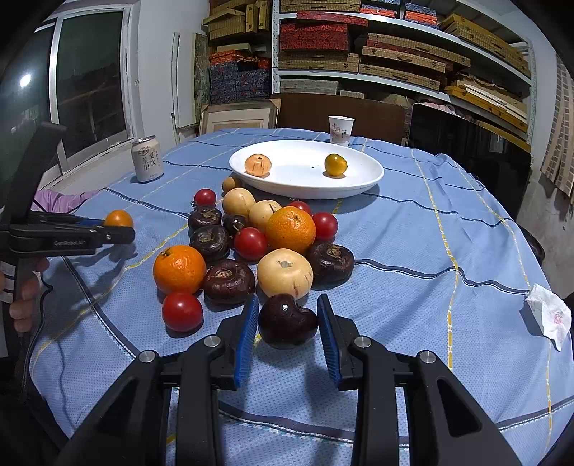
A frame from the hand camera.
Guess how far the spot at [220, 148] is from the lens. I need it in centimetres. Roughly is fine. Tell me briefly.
About 54 cm from the camera.

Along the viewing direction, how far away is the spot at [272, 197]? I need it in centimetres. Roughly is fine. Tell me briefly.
Approximately 30 cm.

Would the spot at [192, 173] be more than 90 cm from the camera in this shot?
No

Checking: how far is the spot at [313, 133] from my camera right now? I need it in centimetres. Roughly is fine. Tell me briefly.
Approximately 68 cm.

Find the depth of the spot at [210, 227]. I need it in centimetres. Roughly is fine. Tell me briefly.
The camera is 21 cm from the spot at [210, 227].

